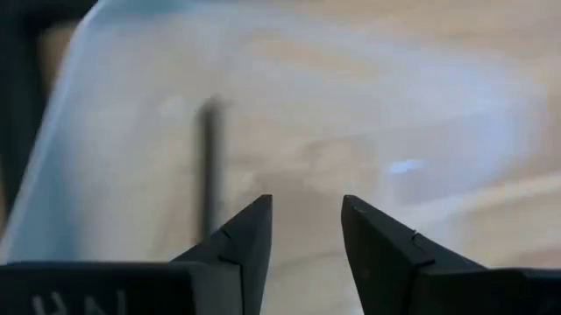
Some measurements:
### How far should I advance the hand so its fingertips are level with the dark stick at (209, 166)?
2.1 inches

### Could you tell me how far to the left or right the dark stick at (209, 166) is from the fingers?
left: 2.1 inches

